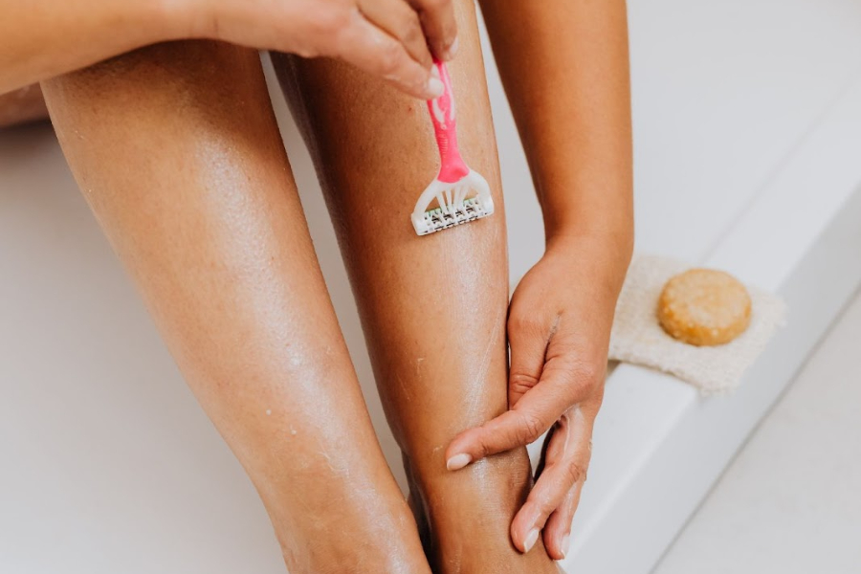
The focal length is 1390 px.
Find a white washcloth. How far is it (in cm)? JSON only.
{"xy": [678, 354], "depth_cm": 85.9}
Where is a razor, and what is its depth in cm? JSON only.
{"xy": [453, 174], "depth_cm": 73.5}
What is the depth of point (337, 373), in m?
0.70
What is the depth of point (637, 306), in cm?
91.5
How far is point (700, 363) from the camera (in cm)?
85.2
